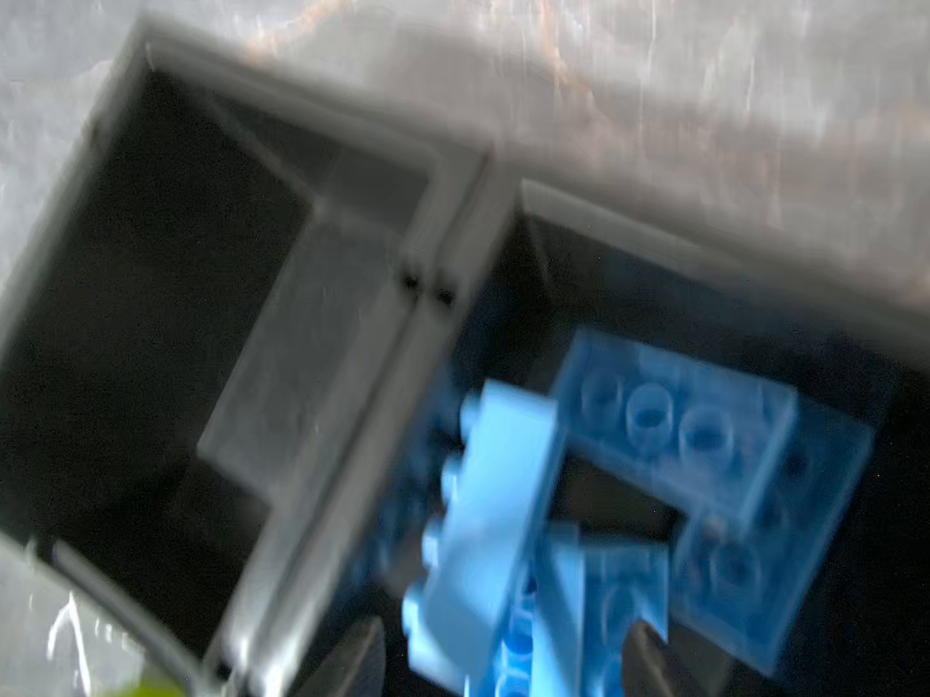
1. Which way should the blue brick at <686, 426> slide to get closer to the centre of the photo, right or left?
left
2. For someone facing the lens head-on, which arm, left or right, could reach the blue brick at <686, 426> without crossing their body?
left
